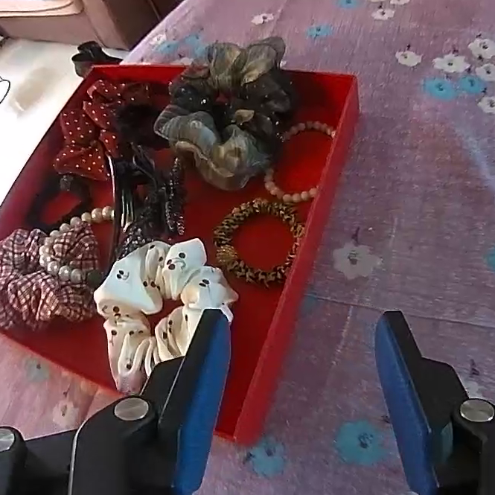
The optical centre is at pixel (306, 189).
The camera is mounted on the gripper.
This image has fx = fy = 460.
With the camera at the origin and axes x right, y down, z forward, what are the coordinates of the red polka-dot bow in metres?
(-0.164, -0.054, 0.324)
